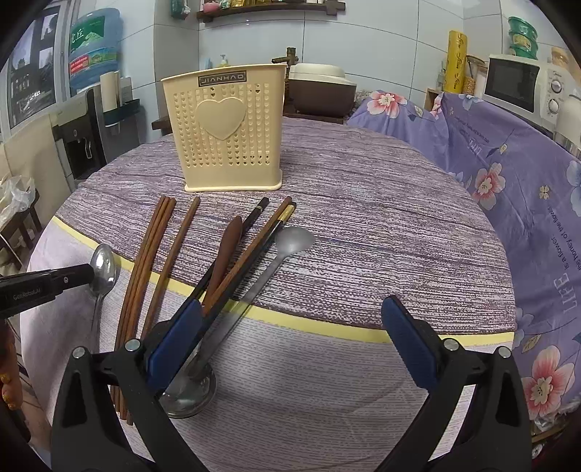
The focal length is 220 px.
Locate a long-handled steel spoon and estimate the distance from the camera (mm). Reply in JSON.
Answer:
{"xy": [294, 240], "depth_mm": 204}

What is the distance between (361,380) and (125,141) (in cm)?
117.0

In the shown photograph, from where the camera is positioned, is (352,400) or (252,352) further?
(252,352)

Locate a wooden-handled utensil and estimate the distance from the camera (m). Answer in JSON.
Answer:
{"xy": [229, 236], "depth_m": 0.186}

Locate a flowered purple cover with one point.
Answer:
[508, 174]

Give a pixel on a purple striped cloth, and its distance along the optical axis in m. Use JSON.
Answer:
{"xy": [363, 203], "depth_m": 0.261}

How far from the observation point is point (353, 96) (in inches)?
25.34

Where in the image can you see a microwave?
(516, 87)

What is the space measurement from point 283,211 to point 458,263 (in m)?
0.200

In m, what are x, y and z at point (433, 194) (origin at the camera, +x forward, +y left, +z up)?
(0.290, -0.219, 0.061)

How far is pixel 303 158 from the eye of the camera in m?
0.359

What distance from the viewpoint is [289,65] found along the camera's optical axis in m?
0.858

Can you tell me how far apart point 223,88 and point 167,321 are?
0.221 meters

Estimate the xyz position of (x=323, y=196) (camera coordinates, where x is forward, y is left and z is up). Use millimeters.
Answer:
(271, -40, 46)

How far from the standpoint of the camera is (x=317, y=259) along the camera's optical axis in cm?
19.4

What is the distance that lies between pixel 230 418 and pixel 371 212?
0.792 feet

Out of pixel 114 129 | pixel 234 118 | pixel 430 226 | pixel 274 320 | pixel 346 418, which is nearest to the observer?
pixel 346 418

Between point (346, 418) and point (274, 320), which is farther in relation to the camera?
point (274, 320)

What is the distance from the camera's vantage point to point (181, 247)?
0.655 ft

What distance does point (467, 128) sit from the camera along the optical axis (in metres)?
0.577

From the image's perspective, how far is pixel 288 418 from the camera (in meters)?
0.097

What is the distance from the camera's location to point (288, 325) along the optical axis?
0.146m
